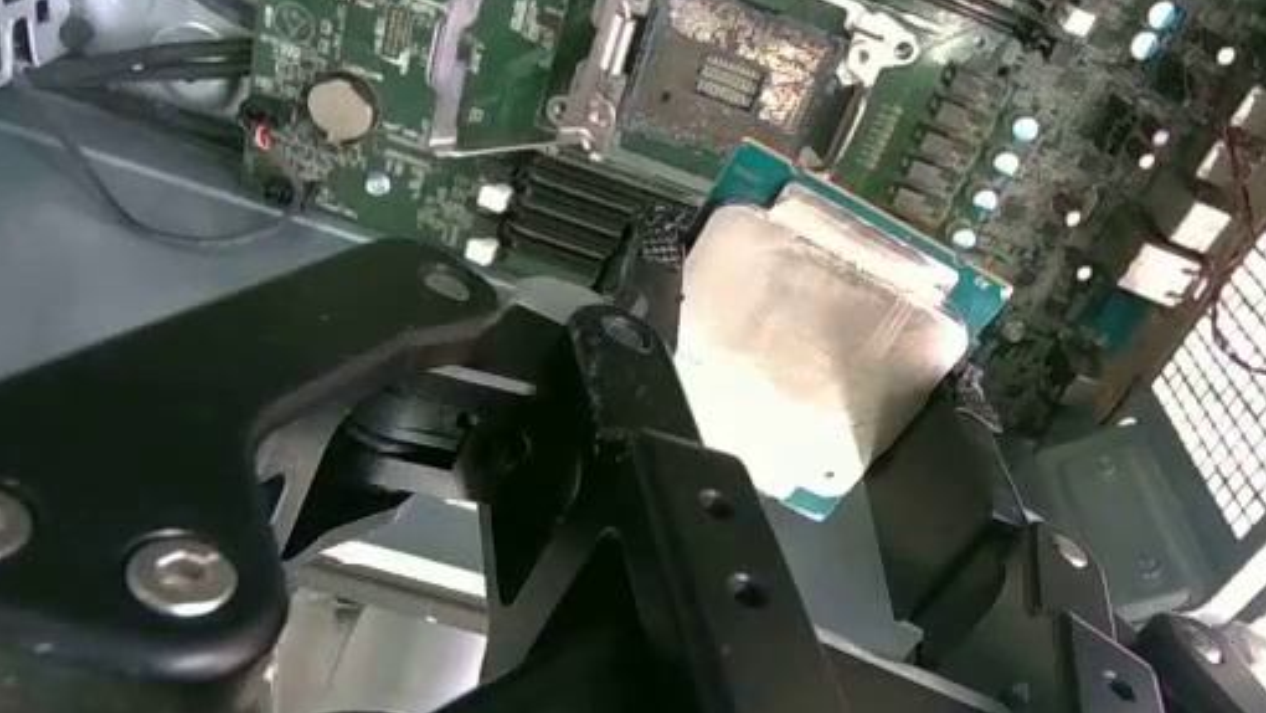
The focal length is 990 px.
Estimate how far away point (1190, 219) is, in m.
0.302
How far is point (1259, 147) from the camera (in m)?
0.300
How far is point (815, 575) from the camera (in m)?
0.287
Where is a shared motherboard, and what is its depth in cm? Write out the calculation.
Location: (986, 18)
Edge pixels: (246, 119), (1230, 119)
Apparent size = 1230 - 246 = 984 px
Real size ≈ 30.4 cm
Depth = focal length * real size / apparent size = 990 * 30.4 / 984 = 30.6 cm
